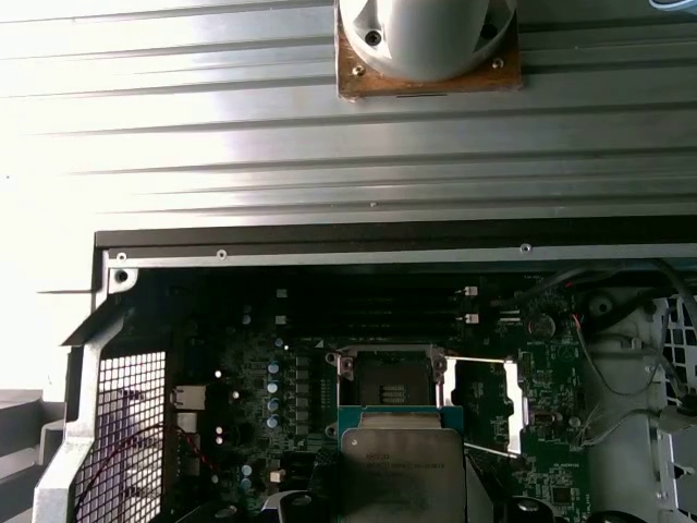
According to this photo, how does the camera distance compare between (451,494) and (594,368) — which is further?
(594,368)

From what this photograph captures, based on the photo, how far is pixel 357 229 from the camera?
0.196 meters

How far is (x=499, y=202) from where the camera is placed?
14.33 inches

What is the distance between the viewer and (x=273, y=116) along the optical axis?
391 mm

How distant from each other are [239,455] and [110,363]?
136mm

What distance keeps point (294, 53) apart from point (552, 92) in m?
0.234

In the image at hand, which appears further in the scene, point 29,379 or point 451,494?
point 29,379

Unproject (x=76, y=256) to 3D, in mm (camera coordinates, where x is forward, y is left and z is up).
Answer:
(207, 132, 5)

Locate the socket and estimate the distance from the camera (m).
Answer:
(493, 401), 0.325 m

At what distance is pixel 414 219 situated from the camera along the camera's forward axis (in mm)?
369

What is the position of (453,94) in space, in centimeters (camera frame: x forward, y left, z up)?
(37.9, -9.2, 15.2)

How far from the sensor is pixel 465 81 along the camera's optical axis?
0.373 m

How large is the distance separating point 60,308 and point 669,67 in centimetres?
48.4

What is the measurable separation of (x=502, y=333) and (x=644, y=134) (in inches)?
8.36

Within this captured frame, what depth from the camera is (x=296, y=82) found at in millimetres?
393

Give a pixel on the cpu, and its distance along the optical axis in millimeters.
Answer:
(401,471), 135 millimeters

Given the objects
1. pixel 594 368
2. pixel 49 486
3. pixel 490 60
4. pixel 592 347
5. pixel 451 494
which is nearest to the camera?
pixel 451 494

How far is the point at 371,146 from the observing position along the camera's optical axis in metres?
0.379

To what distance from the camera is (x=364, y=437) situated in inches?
5.44
